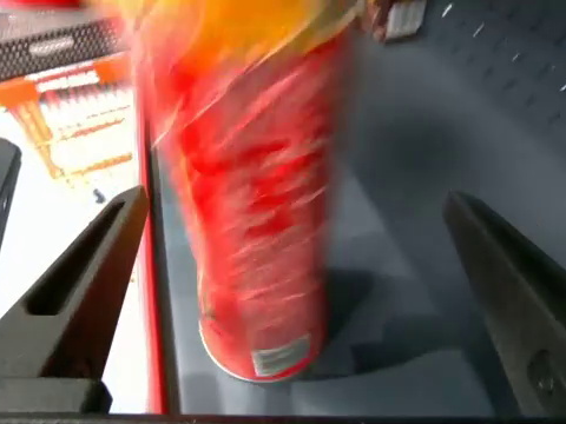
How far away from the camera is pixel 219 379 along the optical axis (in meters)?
0.191

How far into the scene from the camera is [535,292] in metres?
0.084

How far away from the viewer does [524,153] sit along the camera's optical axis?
291 mm

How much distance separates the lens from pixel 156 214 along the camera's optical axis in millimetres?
271

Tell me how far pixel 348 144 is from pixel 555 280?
0.798 feet

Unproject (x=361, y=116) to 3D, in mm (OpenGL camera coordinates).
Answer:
(69, 85, -344)

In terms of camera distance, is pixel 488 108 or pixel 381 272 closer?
pixel 381 272

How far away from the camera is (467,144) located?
0.312 m

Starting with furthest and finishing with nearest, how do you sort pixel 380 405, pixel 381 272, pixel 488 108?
pixel 488 108 → pixel 381 272 → pixel 380 405

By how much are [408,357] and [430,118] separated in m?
0.219

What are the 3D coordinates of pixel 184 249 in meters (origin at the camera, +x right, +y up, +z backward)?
(-0.064, -0.024, -0.249)

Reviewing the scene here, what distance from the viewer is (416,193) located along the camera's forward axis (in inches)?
10.88

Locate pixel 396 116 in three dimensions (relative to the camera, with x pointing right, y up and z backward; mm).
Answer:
(99, 84, -342)

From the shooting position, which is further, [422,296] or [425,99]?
[425,99]

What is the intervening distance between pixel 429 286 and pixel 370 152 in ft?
0.411

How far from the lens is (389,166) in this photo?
0.975 ft

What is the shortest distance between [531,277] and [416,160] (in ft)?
0.738

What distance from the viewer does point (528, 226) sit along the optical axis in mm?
254

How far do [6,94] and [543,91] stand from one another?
845mm

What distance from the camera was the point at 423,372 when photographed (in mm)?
193

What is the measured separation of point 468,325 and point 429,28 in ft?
0.925

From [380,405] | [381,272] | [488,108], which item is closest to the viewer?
[380,405]

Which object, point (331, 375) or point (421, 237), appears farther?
point (421, 237)
